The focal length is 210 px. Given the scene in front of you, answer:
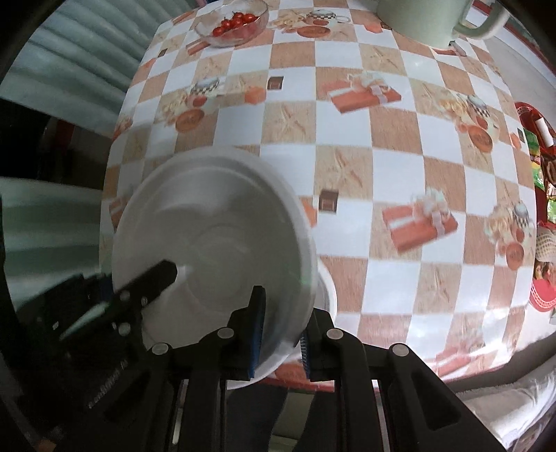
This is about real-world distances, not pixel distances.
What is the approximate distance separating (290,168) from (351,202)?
0.260 ft

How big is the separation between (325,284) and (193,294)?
0.369 ft

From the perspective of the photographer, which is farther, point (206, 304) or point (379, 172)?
point (379, 172)

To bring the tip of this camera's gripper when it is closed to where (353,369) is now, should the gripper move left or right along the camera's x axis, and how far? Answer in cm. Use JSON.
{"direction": "right", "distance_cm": 2.4}

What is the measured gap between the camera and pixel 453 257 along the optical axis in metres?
0.199

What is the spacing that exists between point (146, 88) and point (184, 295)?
0.406m

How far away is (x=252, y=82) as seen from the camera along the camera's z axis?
0.245 metres

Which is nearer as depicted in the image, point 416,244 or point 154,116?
point 416,244

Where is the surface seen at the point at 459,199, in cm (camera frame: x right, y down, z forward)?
(23.1, -4.5, 19.6)

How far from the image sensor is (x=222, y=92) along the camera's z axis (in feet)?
0.831

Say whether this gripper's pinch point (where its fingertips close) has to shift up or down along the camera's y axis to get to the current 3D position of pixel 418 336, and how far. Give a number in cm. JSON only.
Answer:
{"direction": "down", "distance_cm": 9.4}

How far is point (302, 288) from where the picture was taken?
0.096 m

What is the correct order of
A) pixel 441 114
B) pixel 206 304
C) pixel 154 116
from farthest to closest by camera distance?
pixel 154 116
pixel 441 114
pixel 206 304

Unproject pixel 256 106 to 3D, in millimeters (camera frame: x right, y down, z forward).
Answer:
(-29, -169, 244)

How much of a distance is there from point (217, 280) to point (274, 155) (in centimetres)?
16.2

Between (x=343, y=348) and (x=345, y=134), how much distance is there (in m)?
0.231

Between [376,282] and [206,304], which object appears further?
[376,282]

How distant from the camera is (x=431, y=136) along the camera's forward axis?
0.200 meters

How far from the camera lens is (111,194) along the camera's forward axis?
30.0cm

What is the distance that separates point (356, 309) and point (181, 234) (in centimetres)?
19.9

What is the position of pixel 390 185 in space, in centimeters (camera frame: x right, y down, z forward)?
(12.8, -5.6, 21.6)

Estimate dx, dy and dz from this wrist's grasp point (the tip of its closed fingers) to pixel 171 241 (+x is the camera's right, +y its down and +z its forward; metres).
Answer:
(-0.083, -0.031, 0.021)

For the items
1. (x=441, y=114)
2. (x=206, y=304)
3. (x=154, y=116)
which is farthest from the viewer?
(x=154, y=116)

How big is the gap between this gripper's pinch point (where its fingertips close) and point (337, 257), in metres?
0.119

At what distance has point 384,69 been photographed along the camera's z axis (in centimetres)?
20.6

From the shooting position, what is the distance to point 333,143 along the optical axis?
0.746ft

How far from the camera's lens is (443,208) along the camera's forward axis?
20.2cm
